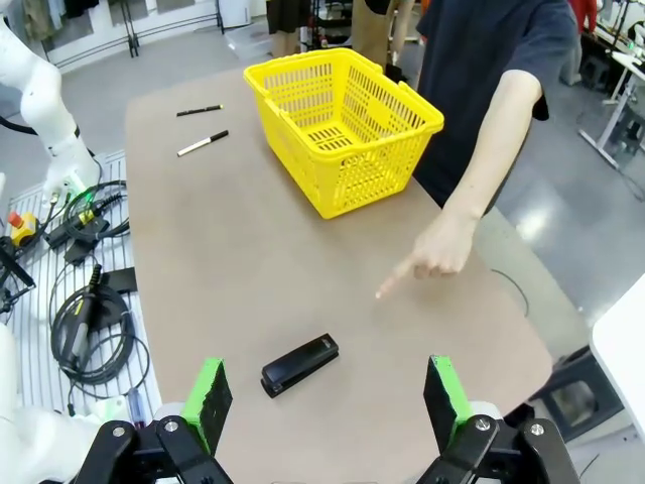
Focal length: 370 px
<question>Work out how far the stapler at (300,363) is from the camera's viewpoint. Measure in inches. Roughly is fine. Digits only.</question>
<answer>19</answer>
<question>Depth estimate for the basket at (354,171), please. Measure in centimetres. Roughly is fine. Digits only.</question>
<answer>58</answer>
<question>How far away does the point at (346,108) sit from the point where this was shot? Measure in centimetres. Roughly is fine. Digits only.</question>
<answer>83</answer>
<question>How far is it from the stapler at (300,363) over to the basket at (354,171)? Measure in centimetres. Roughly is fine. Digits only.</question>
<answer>31</answer>
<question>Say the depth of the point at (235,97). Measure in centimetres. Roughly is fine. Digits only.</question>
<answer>96</answer>
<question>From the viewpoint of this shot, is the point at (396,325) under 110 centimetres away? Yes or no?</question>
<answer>yes</answer>
